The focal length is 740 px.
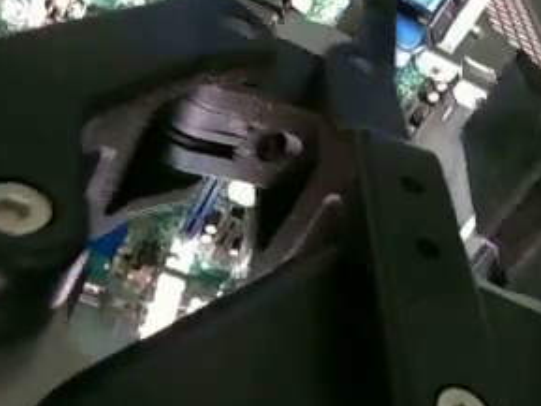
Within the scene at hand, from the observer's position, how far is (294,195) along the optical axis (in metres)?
0.114

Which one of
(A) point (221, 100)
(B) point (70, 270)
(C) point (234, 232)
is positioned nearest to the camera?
(B) point (70, 270)

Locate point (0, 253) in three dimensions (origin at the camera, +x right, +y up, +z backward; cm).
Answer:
(-2.2, -0.4, -6.7)

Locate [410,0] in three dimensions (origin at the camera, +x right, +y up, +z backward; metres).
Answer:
(0.040, 0.058, -0.207)

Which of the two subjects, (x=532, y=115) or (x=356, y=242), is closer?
(x=356, y=242)

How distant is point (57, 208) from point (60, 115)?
14 mm

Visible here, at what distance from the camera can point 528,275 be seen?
0.119 meters

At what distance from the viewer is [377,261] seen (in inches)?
3.08

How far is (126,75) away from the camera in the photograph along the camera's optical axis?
91 millimetres

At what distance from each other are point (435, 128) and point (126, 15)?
11.51 inches

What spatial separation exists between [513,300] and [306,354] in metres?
0.032

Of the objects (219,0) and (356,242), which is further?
(219,0)

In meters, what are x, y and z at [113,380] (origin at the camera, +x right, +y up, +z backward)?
(-0.013, -0.014, -0.066)

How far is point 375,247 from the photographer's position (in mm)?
80

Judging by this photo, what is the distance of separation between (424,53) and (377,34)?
8.7 centimetres

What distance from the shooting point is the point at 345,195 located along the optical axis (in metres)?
0.092

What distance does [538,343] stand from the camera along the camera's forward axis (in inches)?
3.42

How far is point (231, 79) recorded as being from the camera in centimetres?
10.4

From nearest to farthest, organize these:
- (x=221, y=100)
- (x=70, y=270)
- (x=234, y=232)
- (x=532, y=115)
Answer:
(x=70, y=270), (x=221, y=100), (x=532, y=115), (x=234, y=232)

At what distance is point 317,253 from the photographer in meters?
0.087

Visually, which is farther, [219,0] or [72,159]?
[219,0]

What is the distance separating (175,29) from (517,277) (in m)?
0.069

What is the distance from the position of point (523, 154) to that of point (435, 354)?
0.243ft
